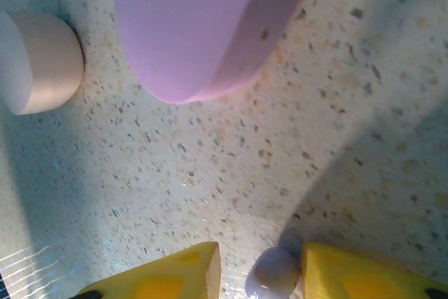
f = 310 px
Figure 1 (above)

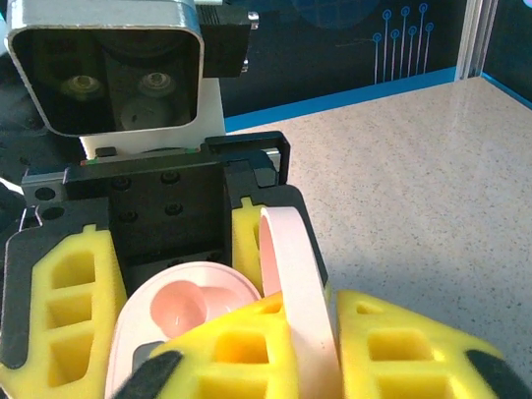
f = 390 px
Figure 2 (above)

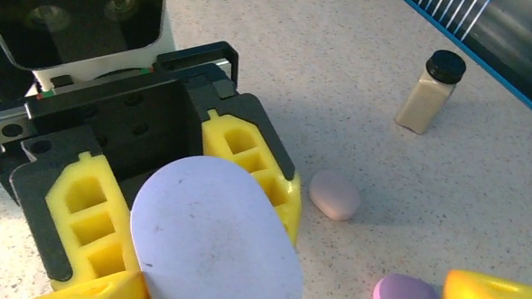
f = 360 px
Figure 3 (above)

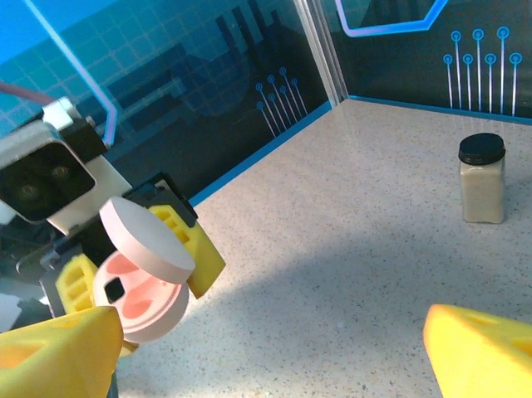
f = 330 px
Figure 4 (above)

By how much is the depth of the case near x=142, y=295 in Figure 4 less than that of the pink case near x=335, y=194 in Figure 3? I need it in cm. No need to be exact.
24 centimetres.
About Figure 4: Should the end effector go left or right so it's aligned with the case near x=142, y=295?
Left.
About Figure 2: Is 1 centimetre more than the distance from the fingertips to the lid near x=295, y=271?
No.
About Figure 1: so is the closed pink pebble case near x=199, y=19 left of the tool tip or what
Yes.
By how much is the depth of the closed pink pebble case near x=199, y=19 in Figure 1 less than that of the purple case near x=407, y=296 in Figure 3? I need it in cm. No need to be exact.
27 centimetres.
